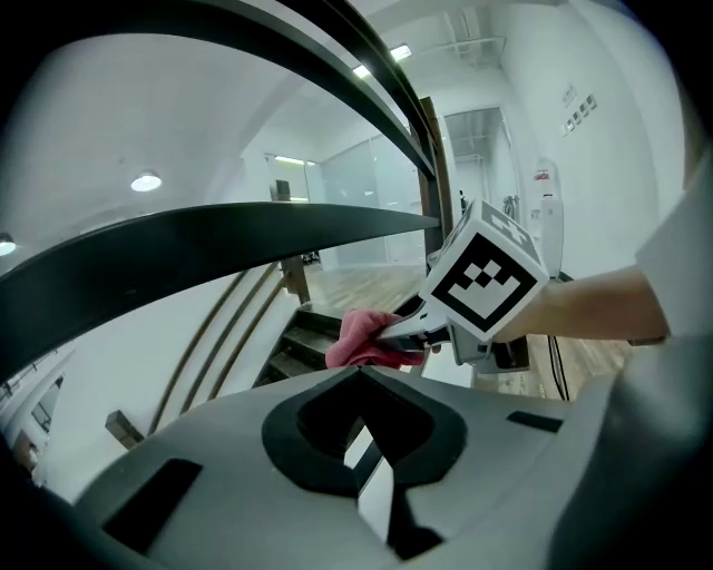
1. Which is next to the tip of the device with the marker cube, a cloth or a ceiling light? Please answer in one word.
Cloth
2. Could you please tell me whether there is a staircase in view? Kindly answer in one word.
Yes
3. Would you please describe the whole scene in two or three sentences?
A wide-angle view shows a bright indoor space with white walls, a wooden floor, glass partitions and a staircase with dark railings. On the right, a person's arm extends toward a handheld device that carries a cube with black-and-white square markers. A gray gripper fills the foreground.
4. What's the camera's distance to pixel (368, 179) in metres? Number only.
3.15
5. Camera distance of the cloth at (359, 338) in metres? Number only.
0.21
